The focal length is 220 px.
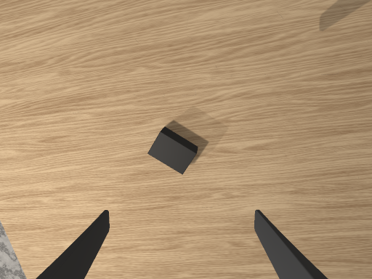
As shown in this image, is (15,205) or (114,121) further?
(15,205)

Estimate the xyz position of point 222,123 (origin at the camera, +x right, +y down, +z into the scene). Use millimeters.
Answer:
(73, -33, 435)

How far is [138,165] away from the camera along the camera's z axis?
0.485m

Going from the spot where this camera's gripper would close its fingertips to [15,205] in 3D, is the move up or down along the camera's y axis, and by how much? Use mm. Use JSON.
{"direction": "down", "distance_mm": 112}

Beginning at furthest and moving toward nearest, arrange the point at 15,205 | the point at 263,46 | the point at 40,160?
the point at 15,205 > the point at 40,160 > the point at 263,46

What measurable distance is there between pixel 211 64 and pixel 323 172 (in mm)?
310

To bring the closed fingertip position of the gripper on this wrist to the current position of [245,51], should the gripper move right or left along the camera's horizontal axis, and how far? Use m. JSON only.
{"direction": "right", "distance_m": 0.110}

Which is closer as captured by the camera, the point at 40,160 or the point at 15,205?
the point at 40,160

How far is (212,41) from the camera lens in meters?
0.393

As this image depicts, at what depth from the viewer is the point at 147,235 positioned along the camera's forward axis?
21.18 inches

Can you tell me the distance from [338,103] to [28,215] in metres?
0.754

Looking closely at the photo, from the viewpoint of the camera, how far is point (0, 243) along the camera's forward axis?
1556 mm

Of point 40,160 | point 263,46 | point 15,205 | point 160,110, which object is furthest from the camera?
point 15,205

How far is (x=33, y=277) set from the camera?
24.81 inches

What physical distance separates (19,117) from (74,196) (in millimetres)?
217

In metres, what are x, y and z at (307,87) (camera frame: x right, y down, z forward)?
(0.222, -0.096, 0.397)

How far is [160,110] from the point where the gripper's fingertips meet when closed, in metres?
0.314

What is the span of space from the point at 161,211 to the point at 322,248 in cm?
37.4

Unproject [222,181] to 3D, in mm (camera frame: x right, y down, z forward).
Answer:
(78, 90, 472)

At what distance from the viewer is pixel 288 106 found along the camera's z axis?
1.348 feet

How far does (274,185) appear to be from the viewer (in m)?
0.461

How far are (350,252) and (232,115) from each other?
0.409m

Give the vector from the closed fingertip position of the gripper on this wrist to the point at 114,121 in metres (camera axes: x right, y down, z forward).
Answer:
(-0.148, -0.095, 0.306)

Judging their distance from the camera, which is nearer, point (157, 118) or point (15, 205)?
point (157, 118)

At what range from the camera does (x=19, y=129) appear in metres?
0.493

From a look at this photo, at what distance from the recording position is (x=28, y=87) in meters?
0.460

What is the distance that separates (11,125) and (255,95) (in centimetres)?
53.4
